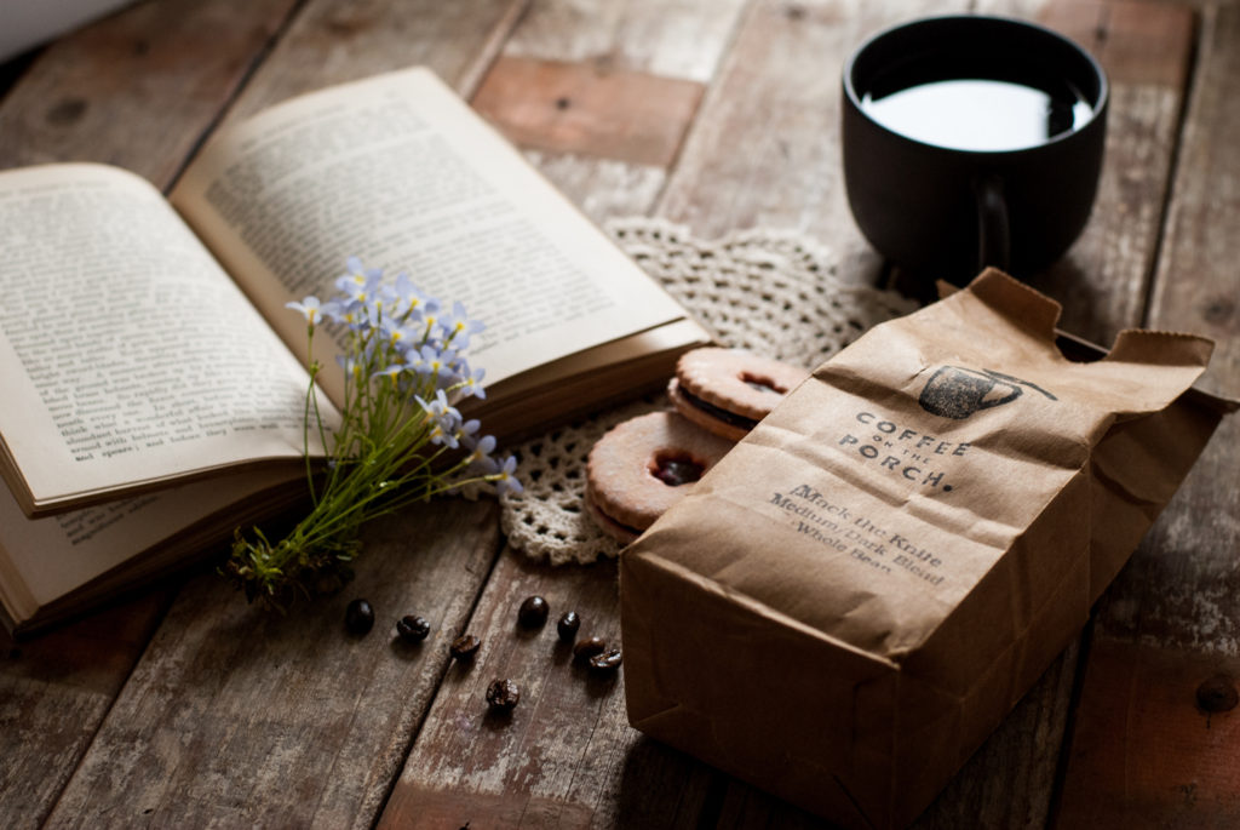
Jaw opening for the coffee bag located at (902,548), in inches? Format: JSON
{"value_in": 4}
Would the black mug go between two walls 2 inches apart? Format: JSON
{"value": false}
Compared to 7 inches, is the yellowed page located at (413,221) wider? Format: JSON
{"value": false}
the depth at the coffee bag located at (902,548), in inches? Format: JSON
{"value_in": 21}
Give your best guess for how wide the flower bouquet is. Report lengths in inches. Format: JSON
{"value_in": 3}
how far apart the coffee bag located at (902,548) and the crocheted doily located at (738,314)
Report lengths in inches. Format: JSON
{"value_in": 8}
